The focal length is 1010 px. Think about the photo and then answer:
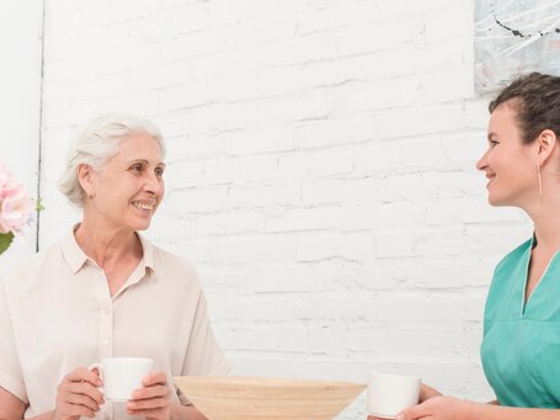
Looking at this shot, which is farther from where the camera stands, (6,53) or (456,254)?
(6,53)

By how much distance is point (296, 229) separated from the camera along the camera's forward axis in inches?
106

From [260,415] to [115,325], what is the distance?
0.78 m

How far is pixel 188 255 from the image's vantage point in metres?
2.91

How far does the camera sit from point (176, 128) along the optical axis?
9.76 feet

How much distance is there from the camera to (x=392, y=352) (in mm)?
2489

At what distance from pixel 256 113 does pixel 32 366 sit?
1.07m

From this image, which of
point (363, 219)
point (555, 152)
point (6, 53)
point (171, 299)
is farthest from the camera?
point (6, 53)

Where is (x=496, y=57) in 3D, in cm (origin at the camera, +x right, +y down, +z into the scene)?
(51, -36, 237)

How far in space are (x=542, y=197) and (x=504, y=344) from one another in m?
0.27

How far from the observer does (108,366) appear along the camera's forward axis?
5.35 feet

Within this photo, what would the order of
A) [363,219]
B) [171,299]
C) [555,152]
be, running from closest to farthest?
[555,152] → [171,299] → [363,219]

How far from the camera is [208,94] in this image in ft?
9.61

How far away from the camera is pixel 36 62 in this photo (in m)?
3.37

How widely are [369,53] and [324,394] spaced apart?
4.73 feet

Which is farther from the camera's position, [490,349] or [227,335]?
[227,335]

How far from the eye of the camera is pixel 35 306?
206 cm

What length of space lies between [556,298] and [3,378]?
110 cm

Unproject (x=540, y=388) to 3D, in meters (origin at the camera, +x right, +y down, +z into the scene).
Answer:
(0.44, 0.30, 1.67)

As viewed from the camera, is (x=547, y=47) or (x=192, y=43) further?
(x=192, y=43)

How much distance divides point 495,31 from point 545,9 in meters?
0.13

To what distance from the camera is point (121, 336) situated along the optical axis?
6.75 ft

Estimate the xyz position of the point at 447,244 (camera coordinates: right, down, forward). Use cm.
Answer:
(40, 8, 242)
